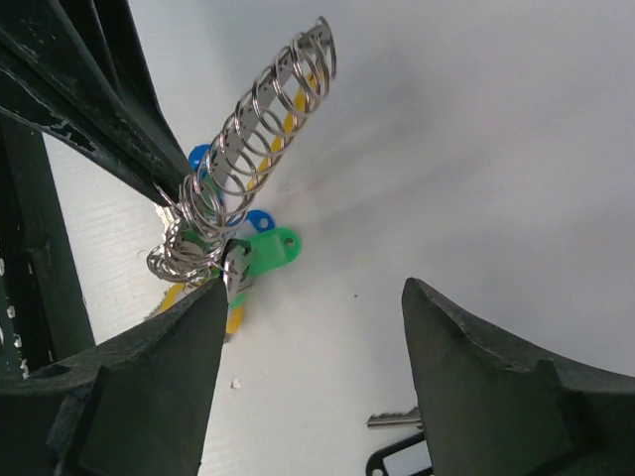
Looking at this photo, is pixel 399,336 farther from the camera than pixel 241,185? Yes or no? Yes
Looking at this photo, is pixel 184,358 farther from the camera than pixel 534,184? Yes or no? No
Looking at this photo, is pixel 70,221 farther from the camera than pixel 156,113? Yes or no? Yes
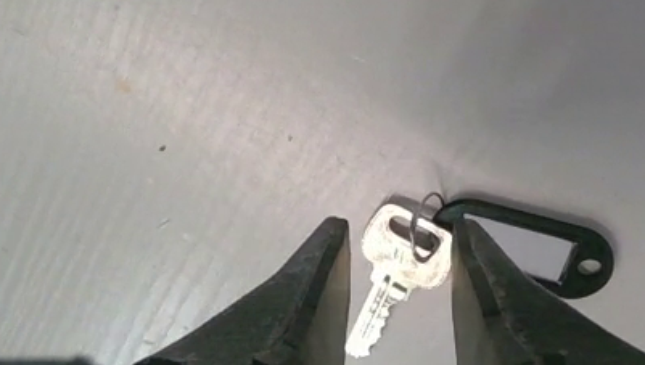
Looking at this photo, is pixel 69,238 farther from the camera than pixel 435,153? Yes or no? Yes
